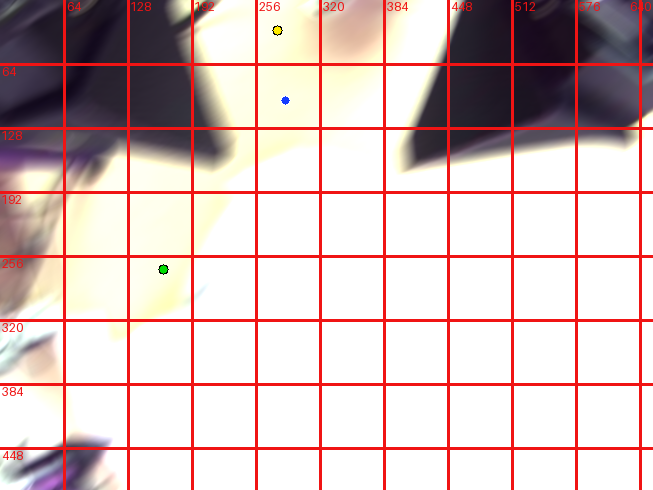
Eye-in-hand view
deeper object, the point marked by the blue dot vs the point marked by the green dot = The point marked by the green dot.
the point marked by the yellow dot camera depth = 9 in.
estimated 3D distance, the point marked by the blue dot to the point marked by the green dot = 8 in.
